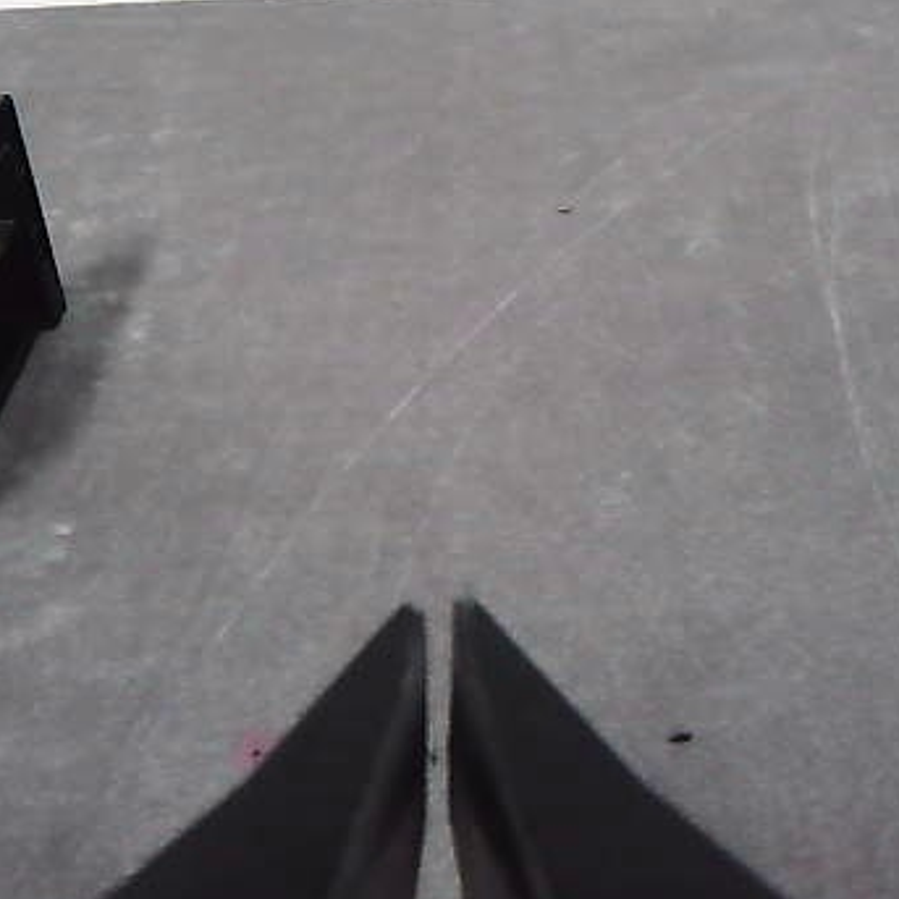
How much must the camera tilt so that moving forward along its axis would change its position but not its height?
39 degrees
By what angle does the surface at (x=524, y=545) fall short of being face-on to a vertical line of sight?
0 degrees
